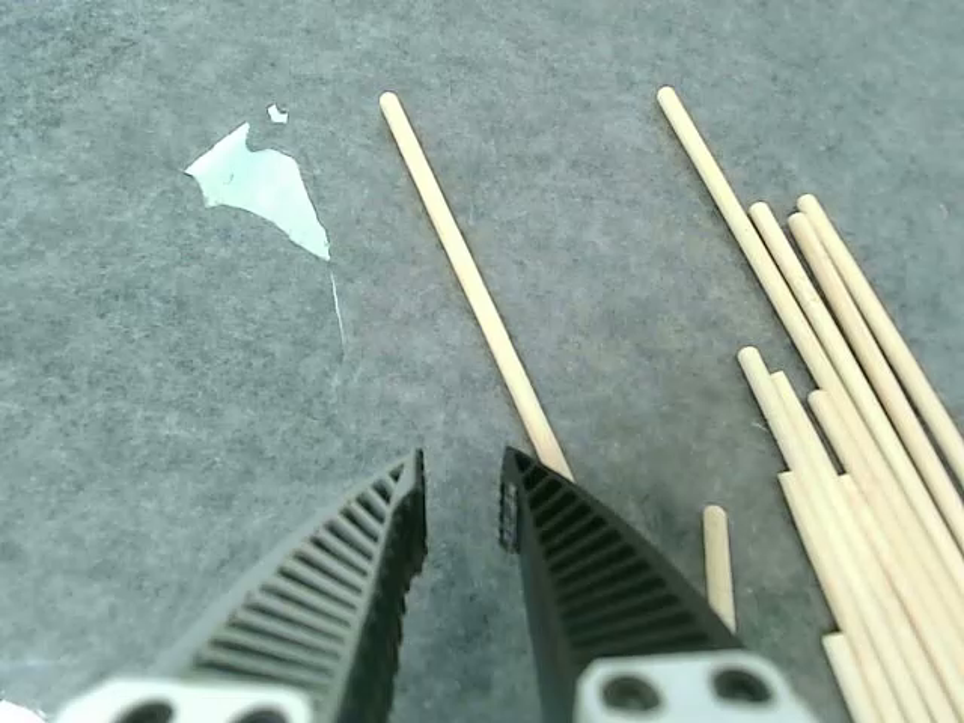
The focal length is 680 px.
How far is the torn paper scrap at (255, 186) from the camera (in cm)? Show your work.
Real size ≈ 4.3 cm
Edge pixels: (210, 150), (329, 244)
Apparent size = √((329 − 210)² + (244 − 150)²) = 152 px
Distance from the camera = focal length × real size ÷ apparent size = 680 × 4.3 ÷ 152 = 19.2 cm
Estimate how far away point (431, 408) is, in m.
0.173
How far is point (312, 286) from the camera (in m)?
0.180
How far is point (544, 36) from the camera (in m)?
0.223
